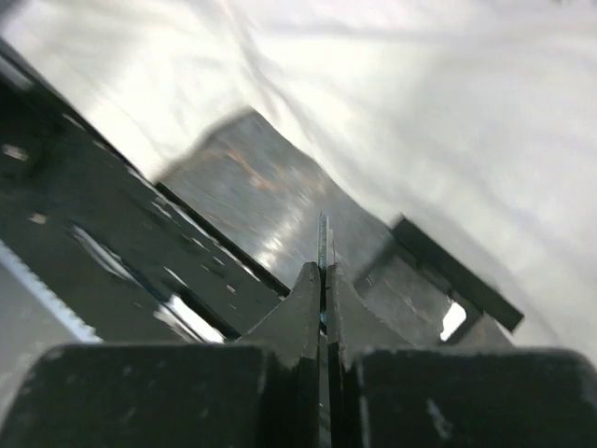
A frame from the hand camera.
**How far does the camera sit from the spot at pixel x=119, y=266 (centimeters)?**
Approx. 30.4 centimeters

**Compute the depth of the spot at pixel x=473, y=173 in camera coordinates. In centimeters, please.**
Approx. 23.4 centimeters

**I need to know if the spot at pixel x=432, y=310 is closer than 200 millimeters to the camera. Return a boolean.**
False

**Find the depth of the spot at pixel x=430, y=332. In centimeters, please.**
Approx. 24.0 centimeters

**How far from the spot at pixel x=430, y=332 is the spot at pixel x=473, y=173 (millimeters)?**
Approx. 100 millimeters

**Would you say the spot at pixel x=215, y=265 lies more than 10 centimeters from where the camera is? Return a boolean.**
True

